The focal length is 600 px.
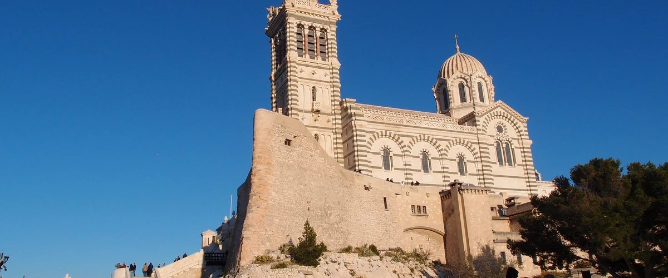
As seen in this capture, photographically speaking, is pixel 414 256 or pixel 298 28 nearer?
pixel 414 256

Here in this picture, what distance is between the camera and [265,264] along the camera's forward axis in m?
23.9

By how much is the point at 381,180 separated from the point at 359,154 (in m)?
5.79

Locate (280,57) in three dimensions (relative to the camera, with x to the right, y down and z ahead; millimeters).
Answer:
(-4005, -6080, 44594)

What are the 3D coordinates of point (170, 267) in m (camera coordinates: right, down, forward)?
(-7.45, 5.85, 27.28)

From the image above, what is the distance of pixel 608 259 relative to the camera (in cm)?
2600

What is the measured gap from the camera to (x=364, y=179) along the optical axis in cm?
3212

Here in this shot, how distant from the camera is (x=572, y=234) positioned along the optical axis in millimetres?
26219

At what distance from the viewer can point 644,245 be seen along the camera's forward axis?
24688 mm

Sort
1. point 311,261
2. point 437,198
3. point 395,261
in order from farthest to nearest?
point 437,198 → point 395,261 → point 311,261

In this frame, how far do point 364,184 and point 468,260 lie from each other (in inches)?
269

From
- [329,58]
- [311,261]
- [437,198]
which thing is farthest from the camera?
[329,58]

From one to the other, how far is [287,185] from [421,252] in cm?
1030

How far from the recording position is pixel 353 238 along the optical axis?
95.9 feet

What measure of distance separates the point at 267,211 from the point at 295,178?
2.57 metres

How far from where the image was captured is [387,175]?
39469 millimetres

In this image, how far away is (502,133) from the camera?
44.9 metres

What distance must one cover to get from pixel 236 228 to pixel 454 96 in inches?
998

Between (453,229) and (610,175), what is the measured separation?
951 centimetres

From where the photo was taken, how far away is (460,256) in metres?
32.5

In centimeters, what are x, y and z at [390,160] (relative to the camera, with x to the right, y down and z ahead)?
(378, 147, 4006)

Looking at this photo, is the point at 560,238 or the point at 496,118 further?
the point at 496,118

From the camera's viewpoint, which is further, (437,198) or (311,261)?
(437,198)
